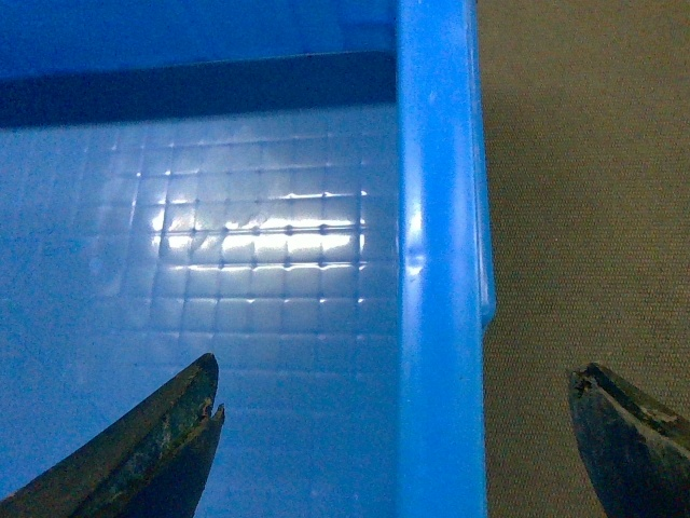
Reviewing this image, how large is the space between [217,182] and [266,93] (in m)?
0.069

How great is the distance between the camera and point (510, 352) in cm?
22.7

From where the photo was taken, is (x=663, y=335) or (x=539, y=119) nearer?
(x=663, y=335)

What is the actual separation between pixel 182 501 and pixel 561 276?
213 mm

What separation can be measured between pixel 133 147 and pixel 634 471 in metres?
0.316

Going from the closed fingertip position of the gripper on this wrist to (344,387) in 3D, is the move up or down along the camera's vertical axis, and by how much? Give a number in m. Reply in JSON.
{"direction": "down", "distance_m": 0.041}

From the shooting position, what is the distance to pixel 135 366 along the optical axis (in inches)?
9.80

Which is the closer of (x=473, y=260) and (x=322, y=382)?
(x=473, y=260)

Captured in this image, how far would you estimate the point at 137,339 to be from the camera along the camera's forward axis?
0.253 m

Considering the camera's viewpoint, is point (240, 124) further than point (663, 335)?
Yes

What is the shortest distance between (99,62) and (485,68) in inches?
10.37

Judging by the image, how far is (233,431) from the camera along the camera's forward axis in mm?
231

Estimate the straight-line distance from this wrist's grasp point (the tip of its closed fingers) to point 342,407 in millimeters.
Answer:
136

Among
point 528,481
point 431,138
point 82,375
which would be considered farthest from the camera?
point 82,375

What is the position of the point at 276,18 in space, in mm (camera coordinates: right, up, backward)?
(-46, 149, -255)

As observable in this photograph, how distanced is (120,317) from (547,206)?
26.0 cm

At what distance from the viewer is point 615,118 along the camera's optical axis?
10.22 inches

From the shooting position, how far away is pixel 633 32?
276mm

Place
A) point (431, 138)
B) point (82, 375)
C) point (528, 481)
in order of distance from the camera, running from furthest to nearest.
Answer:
point (82, 375), point (528, 481), point (431, 138)

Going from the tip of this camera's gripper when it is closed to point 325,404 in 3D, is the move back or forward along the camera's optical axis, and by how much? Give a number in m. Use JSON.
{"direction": "forward", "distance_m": 0.127}

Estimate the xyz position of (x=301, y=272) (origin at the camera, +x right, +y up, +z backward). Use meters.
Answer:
(-0.030, -0.002, -0.250)

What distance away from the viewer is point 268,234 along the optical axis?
26.0cm

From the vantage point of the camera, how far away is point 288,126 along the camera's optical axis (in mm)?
278

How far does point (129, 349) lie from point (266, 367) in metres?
0.085

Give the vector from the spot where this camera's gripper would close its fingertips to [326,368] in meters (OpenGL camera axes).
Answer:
(-0.023, -0.031, -0.132)

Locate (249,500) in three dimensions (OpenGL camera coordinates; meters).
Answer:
(-0.054, -0.120, -0.223)

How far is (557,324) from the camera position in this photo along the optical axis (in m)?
0.228
